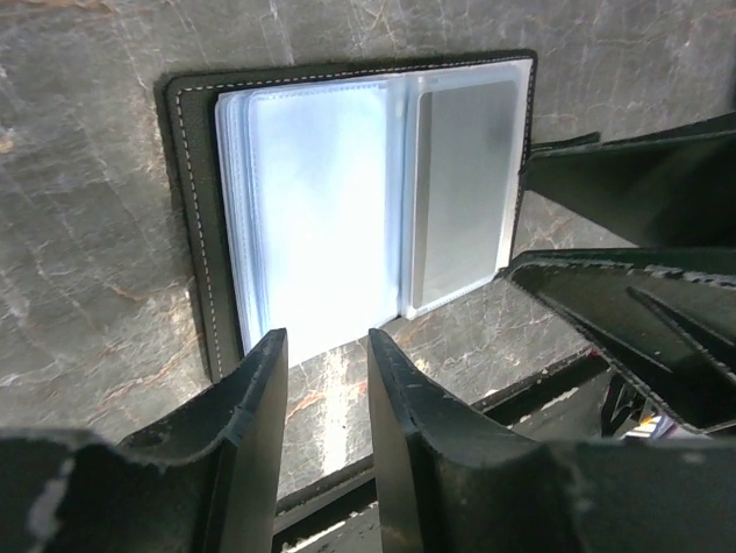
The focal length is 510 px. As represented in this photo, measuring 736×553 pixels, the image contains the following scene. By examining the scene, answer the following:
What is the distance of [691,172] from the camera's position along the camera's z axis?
18.5cm

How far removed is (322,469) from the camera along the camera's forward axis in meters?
0.232

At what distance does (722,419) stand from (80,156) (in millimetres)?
202

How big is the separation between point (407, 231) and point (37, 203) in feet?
0.405

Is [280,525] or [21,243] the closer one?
[21,243]

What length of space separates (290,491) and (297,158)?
0.494 feet

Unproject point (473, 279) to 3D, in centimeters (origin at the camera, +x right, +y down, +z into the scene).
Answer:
(4.7, 0.2, 23.1)

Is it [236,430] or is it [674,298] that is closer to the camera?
[236,430]

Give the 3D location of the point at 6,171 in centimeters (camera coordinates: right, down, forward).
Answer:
(-8.8, -2.5, 11.6)

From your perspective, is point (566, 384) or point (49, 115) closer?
point (49, 115)

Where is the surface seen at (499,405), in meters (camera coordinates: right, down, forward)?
(0.080, 0.080, 0.316)

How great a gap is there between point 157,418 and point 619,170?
0.615ft

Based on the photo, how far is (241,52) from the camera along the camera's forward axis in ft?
0.463

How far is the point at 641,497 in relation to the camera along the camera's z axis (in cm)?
3.2

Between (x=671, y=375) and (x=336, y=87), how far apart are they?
0.471 feet

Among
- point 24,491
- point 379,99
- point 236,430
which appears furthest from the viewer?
point 379,99

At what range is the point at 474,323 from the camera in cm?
26.4

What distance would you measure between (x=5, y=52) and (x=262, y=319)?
10.0 centimetres

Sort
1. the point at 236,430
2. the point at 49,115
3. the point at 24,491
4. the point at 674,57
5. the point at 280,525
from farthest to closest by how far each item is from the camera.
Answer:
the point at 674,57
the point at 280,525
the point at 49,115
the point at 236,430
the point at 24,491

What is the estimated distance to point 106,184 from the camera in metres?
0.131

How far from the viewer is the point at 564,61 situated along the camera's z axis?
23.2cm

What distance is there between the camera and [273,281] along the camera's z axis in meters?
0.165

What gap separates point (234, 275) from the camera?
0.516 feet
